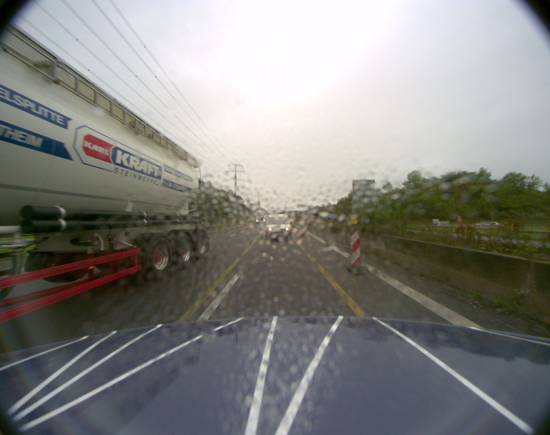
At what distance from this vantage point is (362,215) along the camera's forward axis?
25.5 ft

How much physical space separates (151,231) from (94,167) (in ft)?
6.14

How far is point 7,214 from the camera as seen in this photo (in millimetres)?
2221

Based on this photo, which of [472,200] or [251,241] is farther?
[472,200]

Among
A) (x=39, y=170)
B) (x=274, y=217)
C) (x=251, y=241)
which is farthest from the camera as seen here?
(x=274, y=217)

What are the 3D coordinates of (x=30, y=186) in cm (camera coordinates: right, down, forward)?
(-291, -40, 229)

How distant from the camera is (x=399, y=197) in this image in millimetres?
69089

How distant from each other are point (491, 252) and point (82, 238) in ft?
26.9

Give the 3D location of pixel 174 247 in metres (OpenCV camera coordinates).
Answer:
(-2.86, 0.78, 5.44)

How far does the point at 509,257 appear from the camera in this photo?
4259 mm

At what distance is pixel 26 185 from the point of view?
224 centimetres

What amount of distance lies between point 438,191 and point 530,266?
251 feet

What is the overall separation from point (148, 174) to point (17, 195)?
85.4 inches

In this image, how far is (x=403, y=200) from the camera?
218ft

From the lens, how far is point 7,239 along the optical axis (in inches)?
97.6

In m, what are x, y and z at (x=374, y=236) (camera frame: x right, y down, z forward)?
(3.81, 0.65, 7.50)

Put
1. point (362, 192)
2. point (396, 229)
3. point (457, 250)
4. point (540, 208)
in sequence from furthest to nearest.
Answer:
1. point (540, 208)
2. point (362, 192)
3. point (396, 229)
4. point (457, 250)

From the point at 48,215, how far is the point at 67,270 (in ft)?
8.24

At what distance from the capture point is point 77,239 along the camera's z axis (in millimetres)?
2809

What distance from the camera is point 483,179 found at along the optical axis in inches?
2562

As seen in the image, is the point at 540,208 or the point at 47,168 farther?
the point at 540,208

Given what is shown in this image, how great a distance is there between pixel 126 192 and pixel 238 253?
6.06m

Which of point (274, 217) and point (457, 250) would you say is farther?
point (274, 217)
